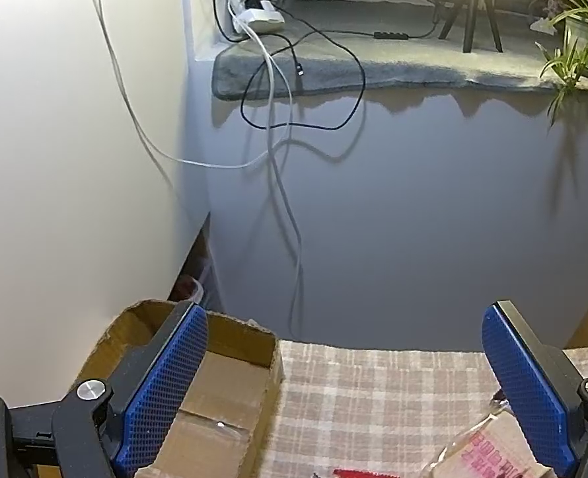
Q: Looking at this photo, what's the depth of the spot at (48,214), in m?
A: Looks like 0.357 m.
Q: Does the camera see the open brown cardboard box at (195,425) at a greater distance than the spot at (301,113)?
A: no
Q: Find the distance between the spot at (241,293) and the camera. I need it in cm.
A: About 98.7 cm.
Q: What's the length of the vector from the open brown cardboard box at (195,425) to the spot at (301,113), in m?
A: 0.514 m
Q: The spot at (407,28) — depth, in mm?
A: It's 794 mm away.
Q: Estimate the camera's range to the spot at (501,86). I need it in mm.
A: Depth: 571 mm.
